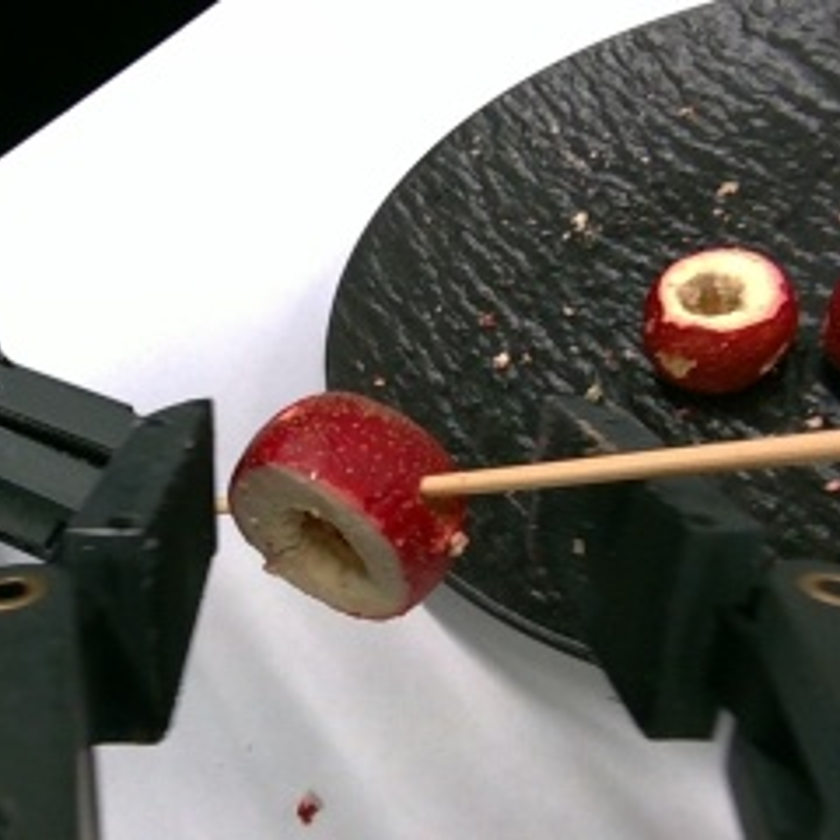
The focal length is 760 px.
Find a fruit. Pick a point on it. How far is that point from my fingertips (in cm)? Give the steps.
Where the fingertips would meet: pixel (380, 463), depth ≈ 11.2 cm
Fruit: pixel (341, 523), depth ≈ 8.9 cm
Forward = object depth − fingertip depth = 8.9 − 11.2 = -2.3 cm
Right of the fingertips ≈ -0.6 cm
Down from the fingertips ≈ 0.6 cm
Distance = √(forward² + right² + down²) = √((-2.3)² + (-0.6)² + 0.6²) = 2.5 cm
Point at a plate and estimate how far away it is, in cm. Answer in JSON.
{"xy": [810, 131], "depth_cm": 19.9}
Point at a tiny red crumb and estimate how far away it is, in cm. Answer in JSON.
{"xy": [309, 803], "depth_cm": 16.1}
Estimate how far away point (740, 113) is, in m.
0.21
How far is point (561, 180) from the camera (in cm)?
22.6
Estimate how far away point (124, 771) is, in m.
0.18
